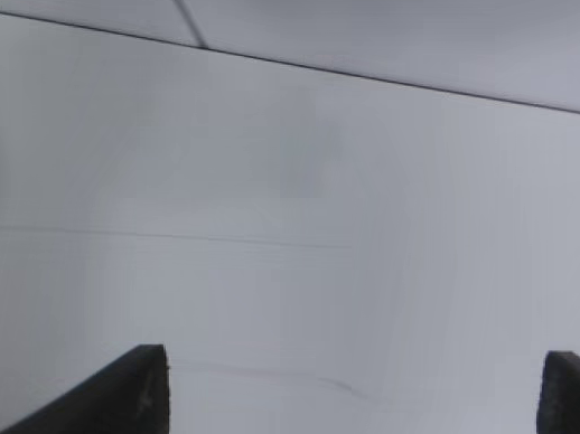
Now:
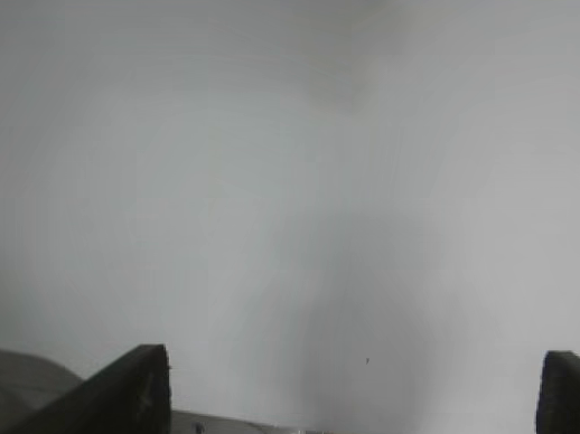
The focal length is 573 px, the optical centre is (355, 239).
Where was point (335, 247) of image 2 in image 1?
out of view
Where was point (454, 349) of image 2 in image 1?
out of view
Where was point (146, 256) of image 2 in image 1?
out of view
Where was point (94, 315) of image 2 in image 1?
out of view
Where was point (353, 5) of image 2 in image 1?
out of view
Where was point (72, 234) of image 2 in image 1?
out of view
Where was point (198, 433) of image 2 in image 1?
out of view
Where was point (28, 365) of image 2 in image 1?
out of view
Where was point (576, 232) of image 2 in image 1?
out of view
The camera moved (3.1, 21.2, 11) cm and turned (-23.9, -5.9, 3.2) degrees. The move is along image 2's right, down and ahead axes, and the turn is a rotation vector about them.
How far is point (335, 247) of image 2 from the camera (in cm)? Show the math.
Same point in image 1: out of view, so can't triangulate
Depth ≈ 29.5 cm
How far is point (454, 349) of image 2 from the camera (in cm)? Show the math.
Same point in image 1: out of view, so can't triangulate
Depth ≈ 30.7 cm
